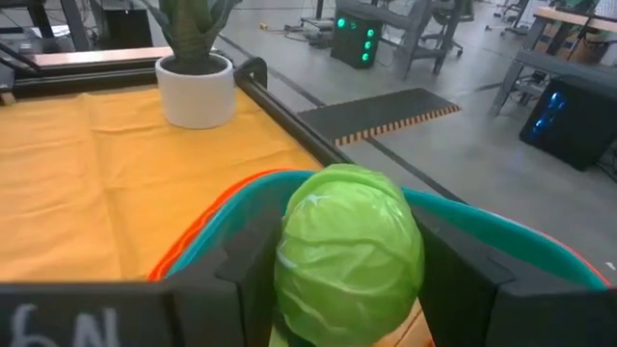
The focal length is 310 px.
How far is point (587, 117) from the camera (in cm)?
207.2
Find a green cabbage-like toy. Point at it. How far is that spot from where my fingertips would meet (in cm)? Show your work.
Where the fingertips would meet: pixel (337, 225), depth ≈ 10.9 cm
Green cabbage-like toy: pixel (350, 251), depth ≈ 7.4 cm
Ahead = object depth − fingertip depth = 7.4 − 10.9 = -3.5 cm
Right of the fingertips ≈ 0.0 cm
Down from the fingertips ≈ 0.0 cm
Distance = √(ahead² + right² + down²) = √((-3.5)² + 0.0² + 0.0²) = 3.5 cm
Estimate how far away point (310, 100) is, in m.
2.50
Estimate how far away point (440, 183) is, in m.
1.81
